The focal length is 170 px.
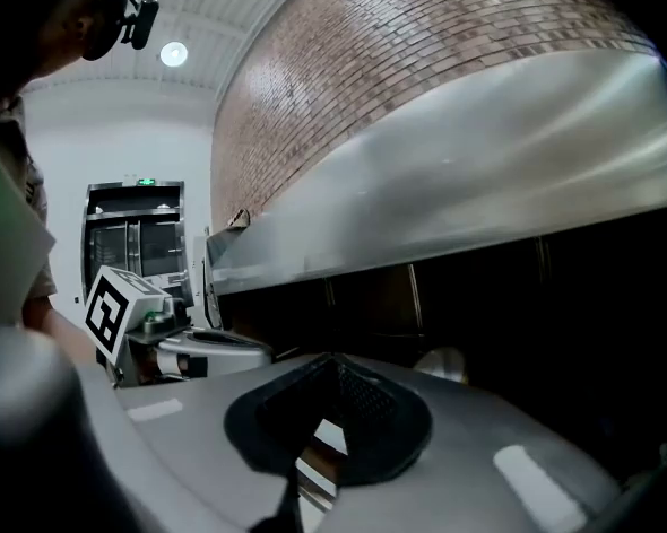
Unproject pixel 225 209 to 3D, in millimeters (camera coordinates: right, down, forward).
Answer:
(-1495, -792, 2093)

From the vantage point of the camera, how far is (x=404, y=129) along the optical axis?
6.6 centimetres

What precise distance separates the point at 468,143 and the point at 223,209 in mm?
2797

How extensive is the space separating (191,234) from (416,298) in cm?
368.5

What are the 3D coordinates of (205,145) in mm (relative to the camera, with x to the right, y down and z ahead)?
(-2886, -2729, 2838)

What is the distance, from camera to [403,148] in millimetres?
69

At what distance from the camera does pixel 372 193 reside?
83 mm

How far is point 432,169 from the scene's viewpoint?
0.062 metres

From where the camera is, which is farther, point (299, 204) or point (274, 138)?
point (274, 138)

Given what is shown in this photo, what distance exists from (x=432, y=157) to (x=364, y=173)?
35mm

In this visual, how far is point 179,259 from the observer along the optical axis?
8.466 feet

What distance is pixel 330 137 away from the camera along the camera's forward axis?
2.410 ft

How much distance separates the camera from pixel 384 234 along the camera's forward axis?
82mm

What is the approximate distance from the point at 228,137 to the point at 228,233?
2175mm

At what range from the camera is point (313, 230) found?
0.381 ft

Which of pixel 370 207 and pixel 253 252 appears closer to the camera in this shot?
pixel 370 207

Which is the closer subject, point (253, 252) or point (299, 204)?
point (299, 204)

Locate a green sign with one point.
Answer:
[144,182]
